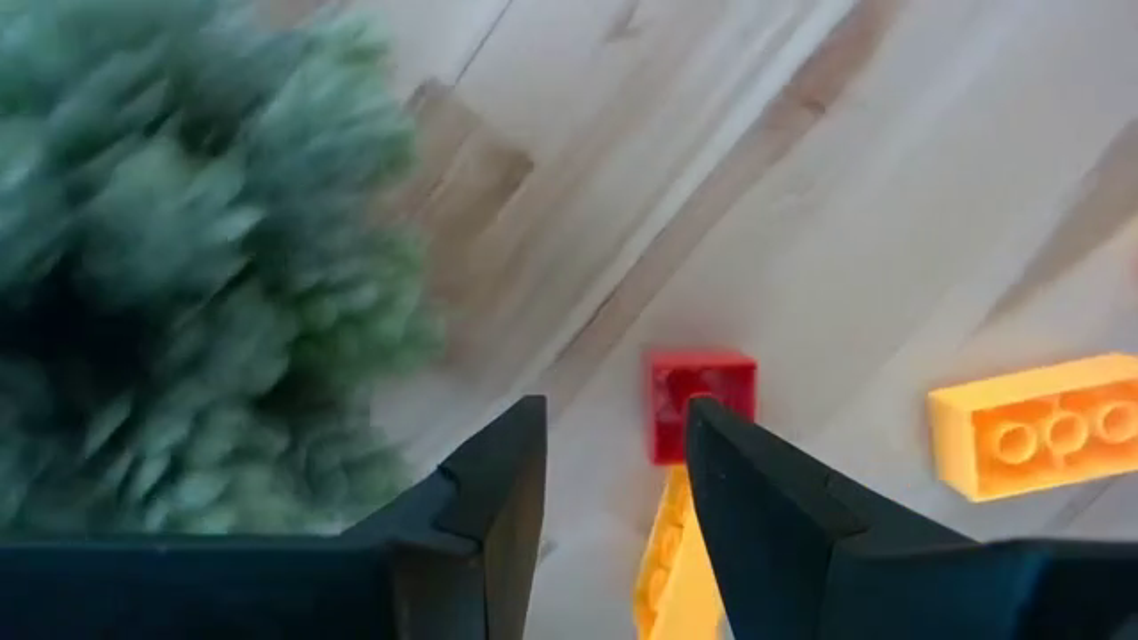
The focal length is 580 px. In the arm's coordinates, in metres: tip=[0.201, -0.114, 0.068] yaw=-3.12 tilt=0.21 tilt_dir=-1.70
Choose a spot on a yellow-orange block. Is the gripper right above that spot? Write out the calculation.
Yellow-orange block: pixel (1033, 427)
Going straight down, the gripper lands at: (596, 345)
Error right in the image ≈ 0.137 m
Error up in the image ≈ -0.024 m
Image right, in the arm's axes = (cos(yaw), sin(yaw)) = (cos(-3.12), sin(-3.12)) = (-1.000, -0.022)
Image up, in the arm's axes = (-sin(yaw), cos(yaw)) = (0.022, -1.000)
Move = error right * image right + error up * image up = 0.137 * (-1.000, -0.022) + (-0.024) * (0.022, -1.000) = (-0.138, 0.021) m
Goal = tip + move = (0.201, -0.114) + (-0.138, 0.021) = (0.063, -0.093) m
Distance to move = sqrt((-0.138)^2 + 0.021^2) = 0.140 m
Lined up (within 0.02 m)? 0.140 >= 0.02, so no
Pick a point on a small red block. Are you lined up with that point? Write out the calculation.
Small red block: pixel (694, 372)
Going straight down, the gripper lands at: (596, 345)
Error right in the image ≈ 0.030 m
Error up in the image ≈ -0.006 m
Image right, in the arm's axes = (cos(yaw), sin(yaw)) = (cos(-3.12), sin(-3.12)) = (-1.000, -0.022)
Image up, in the arm's axes = (-sin(yaw), cos(yaw)) = (0.022, -1.000)
Move = error right * image right + error up * image up = 0.030 * (-1.000, -0.022) + (-0.006) * (0.022, -1.000) = (-0.030, 0.005) m
Goal = tip + move = (0.201, -0.114) + (-0.030, 0.005) = (0.171, -0.109) m
Distance to move = sqrt((-0.030)^2 + 0.005^2) = 0.030 m
Lined up (within 0.02 m)? 0.030 >= 0.02, so no
